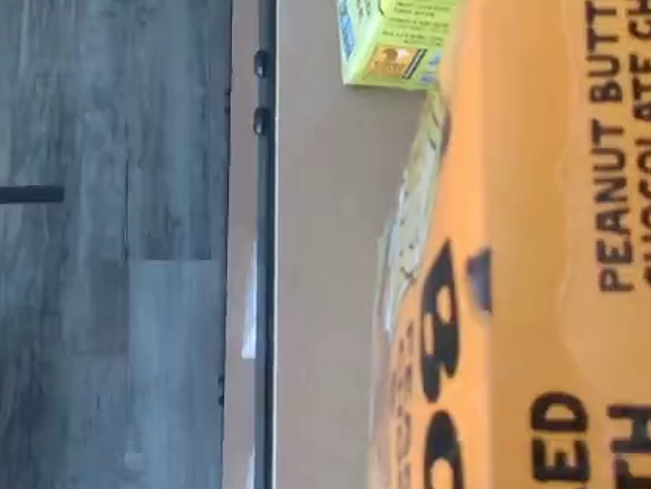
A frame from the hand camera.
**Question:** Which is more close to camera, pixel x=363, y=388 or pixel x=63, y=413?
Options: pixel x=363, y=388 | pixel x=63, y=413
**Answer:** pixel x=363, y=388

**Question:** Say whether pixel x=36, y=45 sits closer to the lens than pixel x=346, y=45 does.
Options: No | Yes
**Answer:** No

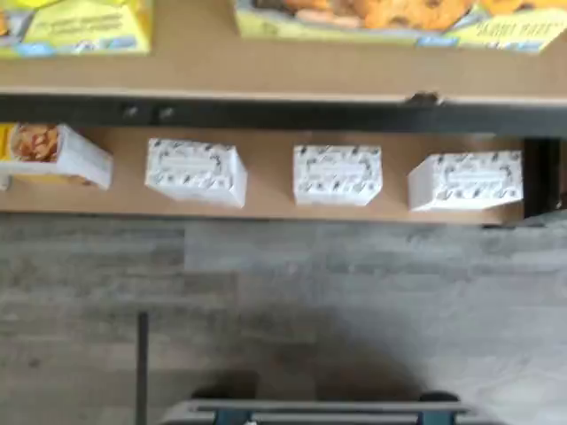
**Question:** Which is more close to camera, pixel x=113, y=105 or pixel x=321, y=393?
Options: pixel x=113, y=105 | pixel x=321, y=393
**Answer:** pixel x=113, y=105

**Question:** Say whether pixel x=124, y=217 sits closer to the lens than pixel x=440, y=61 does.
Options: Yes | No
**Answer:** No

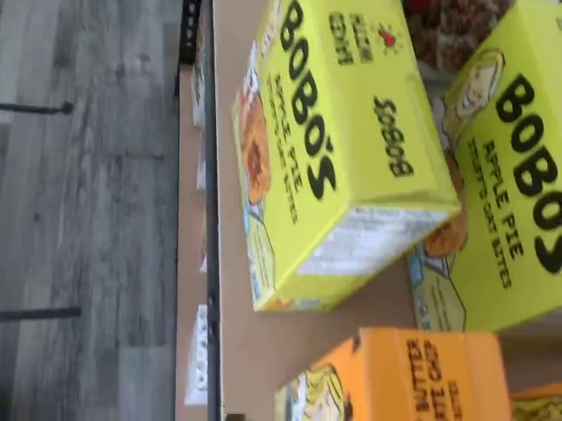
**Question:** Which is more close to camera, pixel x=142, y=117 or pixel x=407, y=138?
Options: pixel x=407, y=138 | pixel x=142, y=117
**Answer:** pixel x=407, y=138

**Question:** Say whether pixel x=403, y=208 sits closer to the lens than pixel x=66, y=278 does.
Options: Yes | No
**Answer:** Yes

